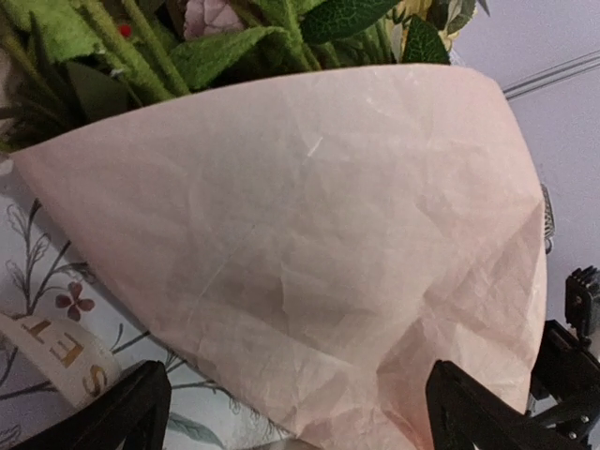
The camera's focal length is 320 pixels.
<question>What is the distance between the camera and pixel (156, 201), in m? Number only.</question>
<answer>0.064</answer>
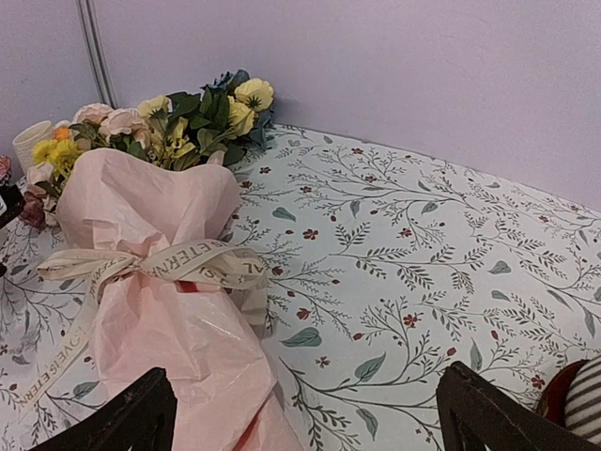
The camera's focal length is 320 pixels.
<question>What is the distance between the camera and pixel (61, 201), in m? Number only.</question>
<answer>0.303</answer>
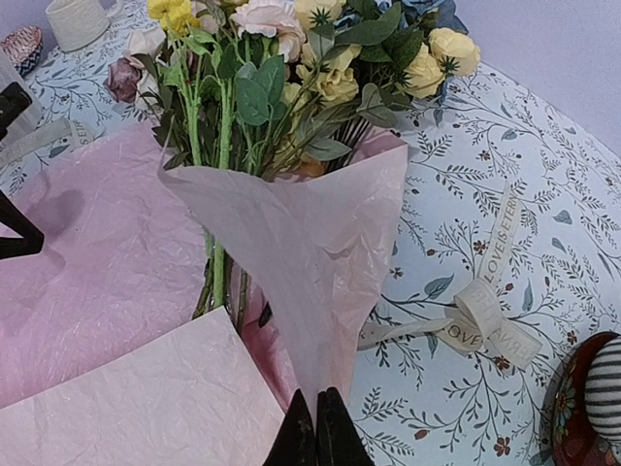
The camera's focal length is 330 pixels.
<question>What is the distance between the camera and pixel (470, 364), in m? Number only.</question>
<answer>0.234</answer>
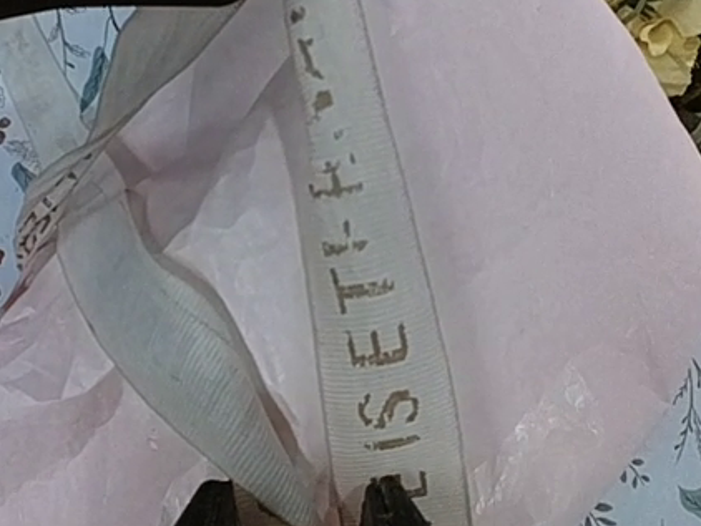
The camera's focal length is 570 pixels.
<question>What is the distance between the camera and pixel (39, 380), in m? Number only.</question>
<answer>0.106</answer>
